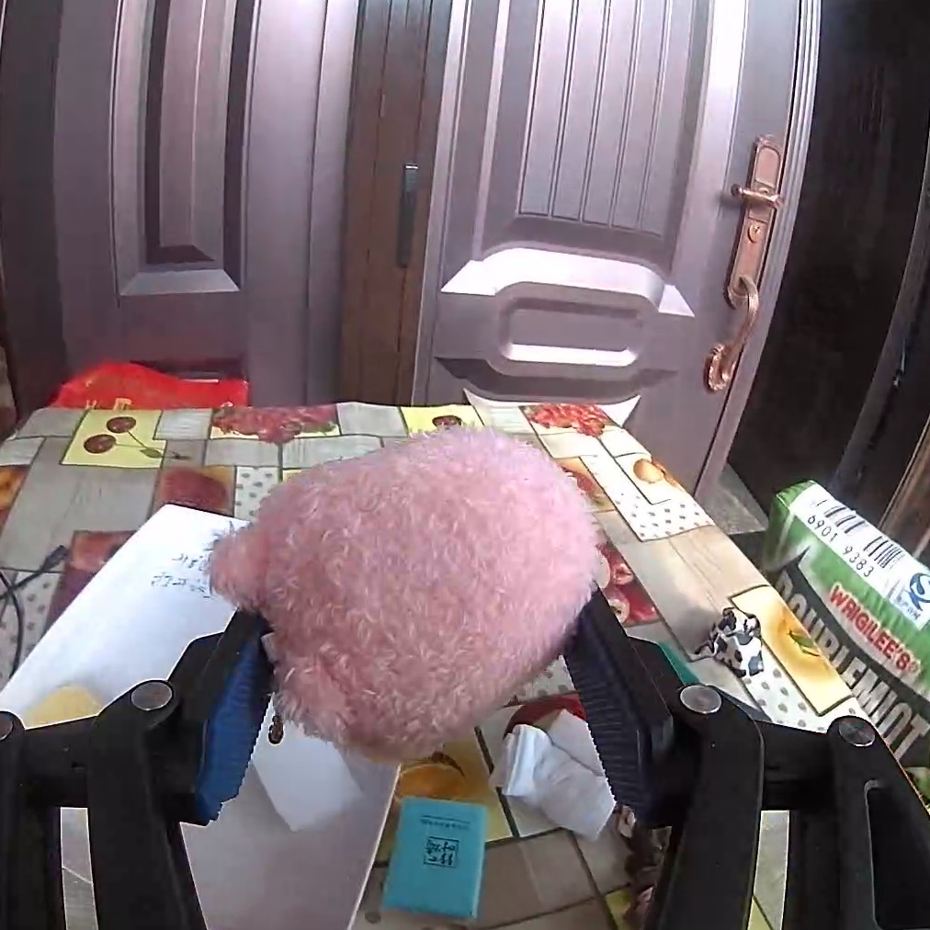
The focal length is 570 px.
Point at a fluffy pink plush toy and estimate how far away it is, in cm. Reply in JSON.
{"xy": [413, 588], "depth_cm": 9.2}
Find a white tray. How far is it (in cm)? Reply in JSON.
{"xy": [128, 643], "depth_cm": 37.3}
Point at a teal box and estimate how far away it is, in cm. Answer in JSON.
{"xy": [436, 855], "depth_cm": 25.4}
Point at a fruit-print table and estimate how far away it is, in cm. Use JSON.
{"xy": [670, 515], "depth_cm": 61.2}
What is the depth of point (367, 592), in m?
0.092
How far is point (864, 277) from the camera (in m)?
1.400
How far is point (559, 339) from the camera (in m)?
1.009
